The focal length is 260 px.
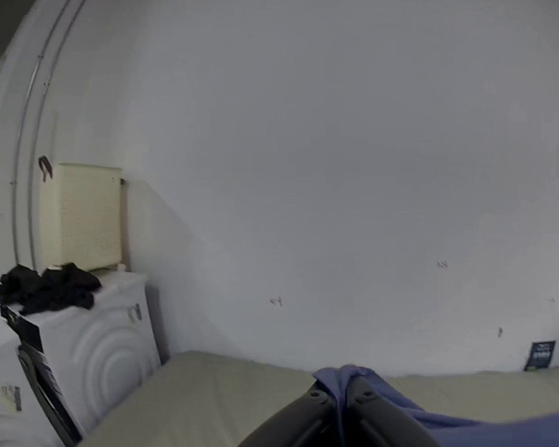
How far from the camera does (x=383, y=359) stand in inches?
34.84

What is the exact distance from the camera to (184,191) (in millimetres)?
1123

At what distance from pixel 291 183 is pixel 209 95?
0.583 metres

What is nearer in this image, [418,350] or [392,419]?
[392,419]

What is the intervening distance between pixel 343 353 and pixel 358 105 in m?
0.998

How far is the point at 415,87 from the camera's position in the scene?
81.9 cm

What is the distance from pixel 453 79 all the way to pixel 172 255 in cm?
143.0

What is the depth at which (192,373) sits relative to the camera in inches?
34.52

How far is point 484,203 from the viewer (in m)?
0.752

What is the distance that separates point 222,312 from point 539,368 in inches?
61.60

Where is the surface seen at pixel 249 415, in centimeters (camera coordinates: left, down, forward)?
(12.8, 58.8, 65.2)

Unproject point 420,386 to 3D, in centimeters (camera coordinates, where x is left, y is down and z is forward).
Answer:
(-51.9, 62.0, 72.5)

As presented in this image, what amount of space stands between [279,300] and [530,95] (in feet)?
4.707

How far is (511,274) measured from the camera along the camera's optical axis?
71.5 centimetres

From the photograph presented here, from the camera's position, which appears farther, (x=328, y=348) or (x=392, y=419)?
(x=328, y=348)

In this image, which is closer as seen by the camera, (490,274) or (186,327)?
(490,274)

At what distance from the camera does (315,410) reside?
0.071 meters

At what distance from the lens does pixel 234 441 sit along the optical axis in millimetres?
533

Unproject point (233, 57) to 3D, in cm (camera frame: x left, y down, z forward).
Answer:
(24.7, -76.3, 104.0)

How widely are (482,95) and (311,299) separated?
1102 millimetres

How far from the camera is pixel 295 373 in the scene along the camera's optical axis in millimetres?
902
